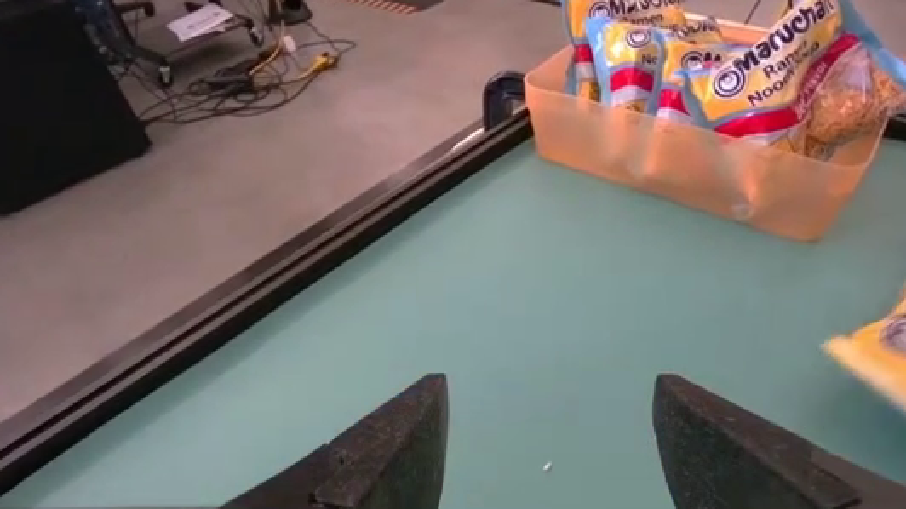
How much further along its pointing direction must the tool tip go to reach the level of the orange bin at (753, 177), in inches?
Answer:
10.8 in
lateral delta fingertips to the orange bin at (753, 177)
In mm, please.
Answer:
Right: 156 mm
